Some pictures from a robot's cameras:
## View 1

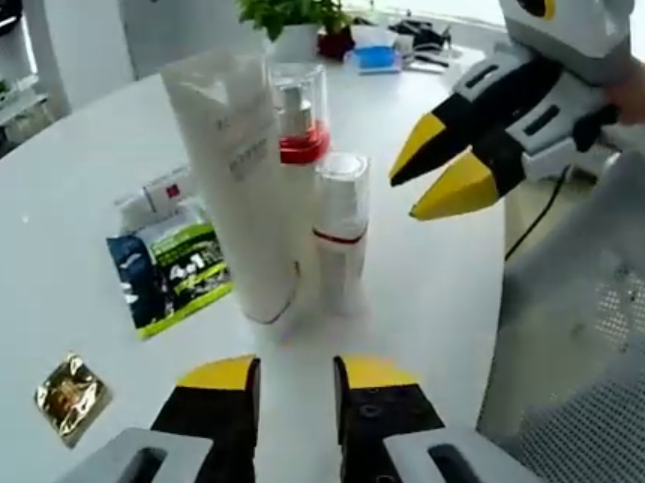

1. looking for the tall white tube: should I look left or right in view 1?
Left.
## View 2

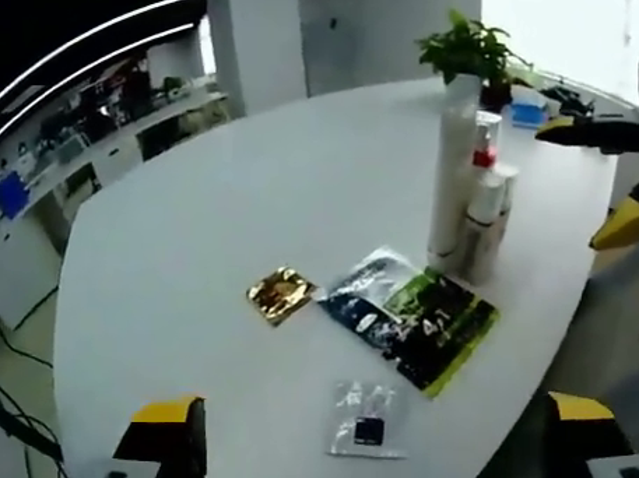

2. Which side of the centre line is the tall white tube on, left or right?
Right.
